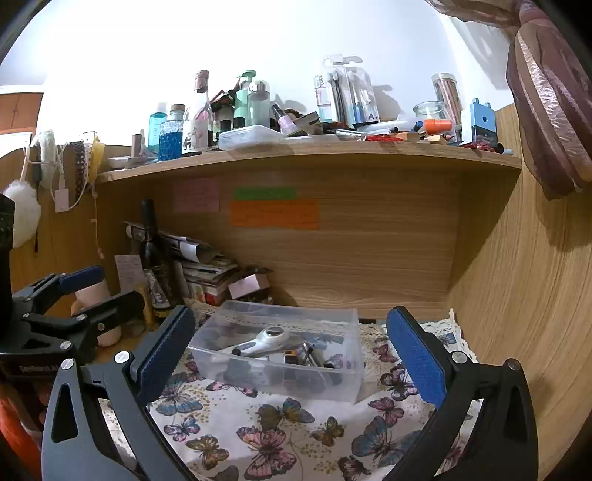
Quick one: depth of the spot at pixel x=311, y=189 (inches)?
18.5

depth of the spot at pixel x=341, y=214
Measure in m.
0.469

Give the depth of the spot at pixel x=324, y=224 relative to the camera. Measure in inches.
19.0

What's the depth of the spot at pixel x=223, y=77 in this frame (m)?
0.461

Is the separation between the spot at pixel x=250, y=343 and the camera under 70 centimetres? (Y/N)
Y

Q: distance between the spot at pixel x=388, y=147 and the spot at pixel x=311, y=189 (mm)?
257

